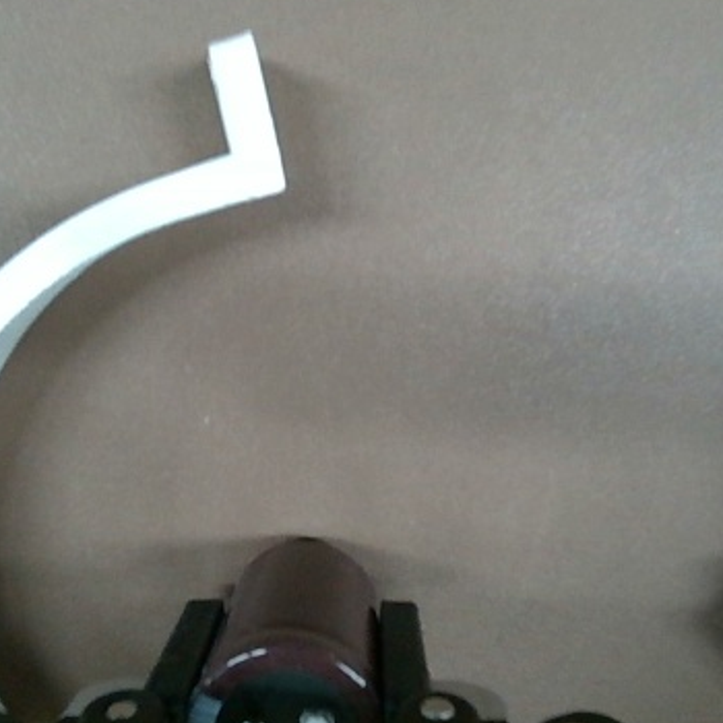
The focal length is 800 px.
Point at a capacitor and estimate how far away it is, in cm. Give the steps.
Position in the image: (296, 639)
Endpoints: (211, 649), (380, 710)
Apparent span = sqrt((380 - 211)**2 + (710 - 649)**2) = 180 px
Real span ~ 2.8 cm
Distance from the camera = focal length * real span / apparent span = 800 * 2.8 / 180 = 12.4 cm
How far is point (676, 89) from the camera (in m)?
0.159
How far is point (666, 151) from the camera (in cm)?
16.0
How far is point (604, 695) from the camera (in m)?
0.177
